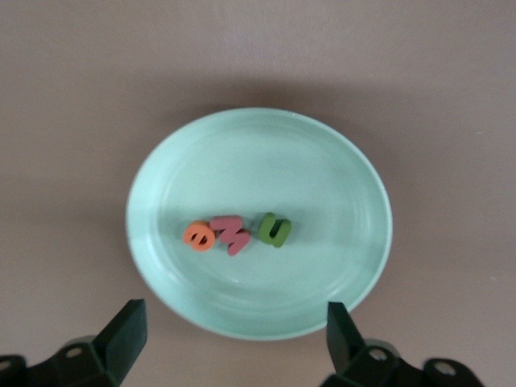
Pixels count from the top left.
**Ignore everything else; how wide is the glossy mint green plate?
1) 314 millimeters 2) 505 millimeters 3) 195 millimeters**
3

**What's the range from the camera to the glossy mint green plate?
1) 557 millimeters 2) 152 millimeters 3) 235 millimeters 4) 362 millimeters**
3

